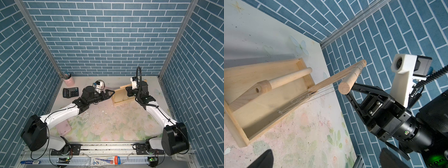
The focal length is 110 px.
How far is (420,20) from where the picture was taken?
0.55m

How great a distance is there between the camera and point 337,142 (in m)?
0.51

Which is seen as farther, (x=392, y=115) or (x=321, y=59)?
(x=321, y=59)

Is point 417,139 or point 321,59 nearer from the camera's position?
point 417,139

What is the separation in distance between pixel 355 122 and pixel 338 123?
0.509ft

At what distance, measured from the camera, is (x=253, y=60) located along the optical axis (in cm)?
29.8

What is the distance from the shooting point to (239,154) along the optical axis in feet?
0.67

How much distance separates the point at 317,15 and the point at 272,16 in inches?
8.01

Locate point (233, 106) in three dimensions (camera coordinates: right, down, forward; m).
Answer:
(-0.187, 0.038, 0.180)

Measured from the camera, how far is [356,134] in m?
0.69

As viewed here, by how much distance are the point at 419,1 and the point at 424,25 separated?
4.21 inches

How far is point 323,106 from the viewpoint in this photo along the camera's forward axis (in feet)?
1.68

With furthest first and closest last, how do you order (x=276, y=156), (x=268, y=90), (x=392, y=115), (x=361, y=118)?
(x=276, y=156)
(x=361, y=118)
(x=392, y=115)
(x=268, y=90)

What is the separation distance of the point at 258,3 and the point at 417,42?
68.7 centimetres

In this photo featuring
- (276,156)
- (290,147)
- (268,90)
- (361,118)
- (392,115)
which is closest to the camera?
(268,90)

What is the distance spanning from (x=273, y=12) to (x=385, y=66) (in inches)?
22.81

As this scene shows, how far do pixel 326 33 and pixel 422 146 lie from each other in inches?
26.36

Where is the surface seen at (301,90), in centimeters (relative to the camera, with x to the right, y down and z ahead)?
(-13.9, 2.5, 42.0)

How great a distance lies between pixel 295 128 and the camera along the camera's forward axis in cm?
34.0

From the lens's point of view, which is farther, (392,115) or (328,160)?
(328,160)

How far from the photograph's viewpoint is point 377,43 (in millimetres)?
626

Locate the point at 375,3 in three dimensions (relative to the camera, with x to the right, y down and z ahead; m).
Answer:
(0.202, -0.396, 0.608)

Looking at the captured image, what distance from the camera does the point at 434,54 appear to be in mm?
528
